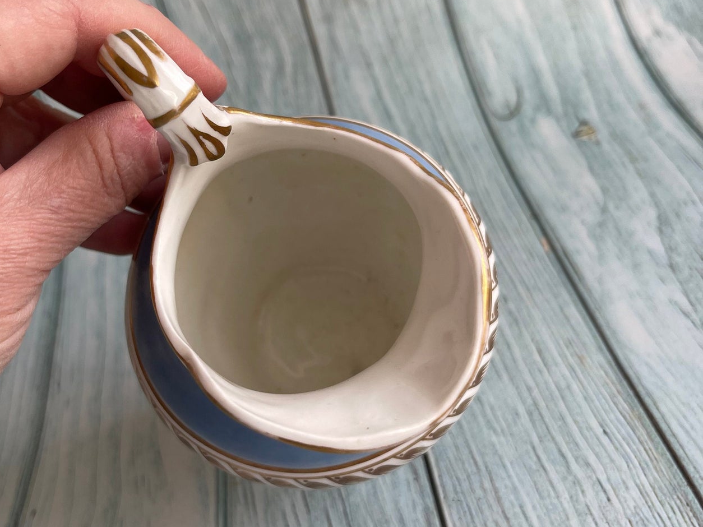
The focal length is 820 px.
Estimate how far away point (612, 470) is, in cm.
22.7
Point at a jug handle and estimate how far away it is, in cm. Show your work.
Location: (165, 96)
Edge pixels: (109, 36), (221, 156)
Apparent size = sqrt((221 - 109)**2 + (156 - 36)**2) = 164 px
Physical size ~ 3.2 cm
Depth = focal length * physical size / apparent size = 820 * 3.2 / 164 = 16.0 cm
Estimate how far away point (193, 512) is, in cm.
22.7
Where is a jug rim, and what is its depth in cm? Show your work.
Location: (486, 298)
Edge pixels: (227, 411), (463, 191)
Apparent size = sqrt((463 - 227)**2 + (411 - 191)**2) = 323 px
Physical size ~ 6.5 cm
Depth = focal length * physical size / apparent size = 820 * 6.5 / 323 = 16.5 cm
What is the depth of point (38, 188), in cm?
17.5
